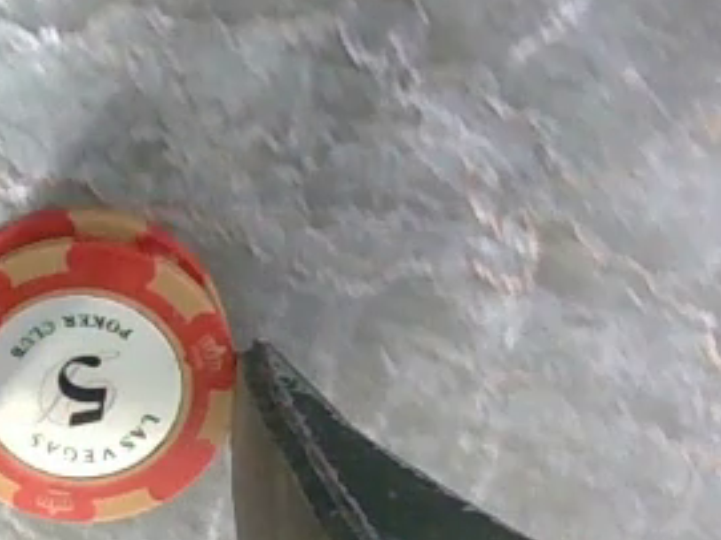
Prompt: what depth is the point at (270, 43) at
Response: Estimated at 139 mm.

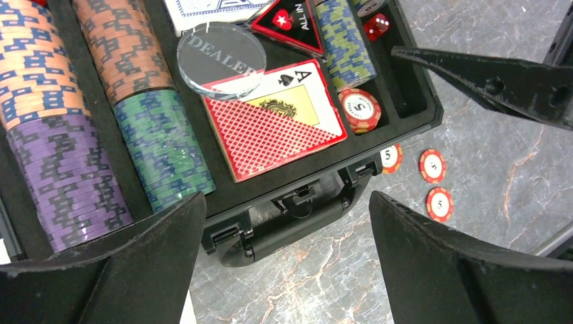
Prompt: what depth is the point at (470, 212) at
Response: Estimated at 353 mm.

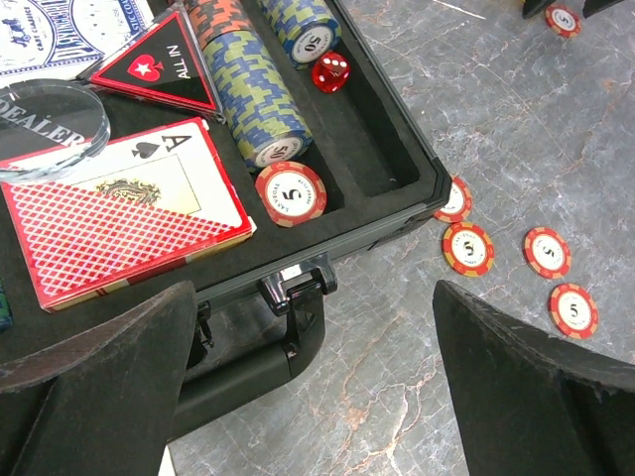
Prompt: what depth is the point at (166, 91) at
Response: Estimated at 212 mm.

